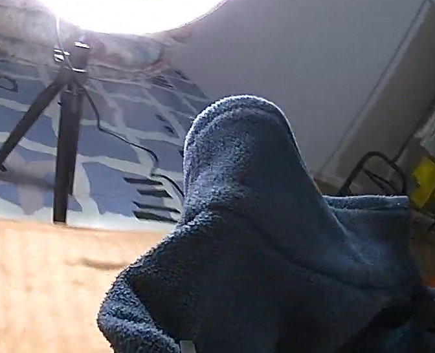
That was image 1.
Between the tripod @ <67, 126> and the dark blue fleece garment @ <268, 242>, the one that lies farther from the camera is the tripod.
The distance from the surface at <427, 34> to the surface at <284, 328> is 2.58 metres.
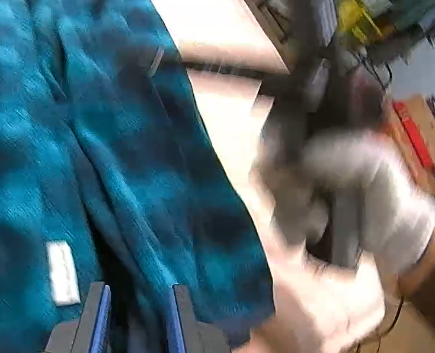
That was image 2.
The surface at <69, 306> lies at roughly 0.15 metres from the camera.
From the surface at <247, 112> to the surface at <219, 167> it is 0.17 metres.
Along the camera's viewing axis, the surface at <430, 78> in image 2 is 3.01 metres out.
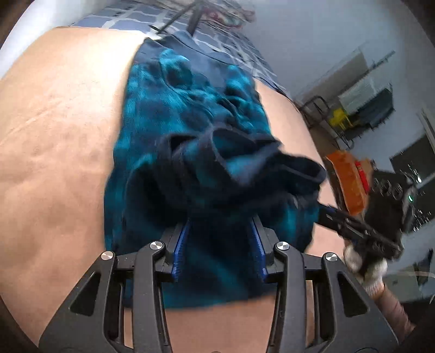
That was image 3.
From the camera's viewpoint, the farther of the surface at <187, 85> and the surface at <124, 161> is the surface at <187, 85>.
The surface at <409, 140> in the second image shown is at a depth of 1.98 metres.
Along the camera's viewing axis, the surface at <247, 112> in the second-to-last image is 0.45 metres out.
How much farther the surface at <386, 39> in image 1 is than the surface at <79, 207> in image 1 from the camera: 1.60 metres.
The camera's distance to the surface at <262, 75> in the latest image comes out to 0.64 metres.
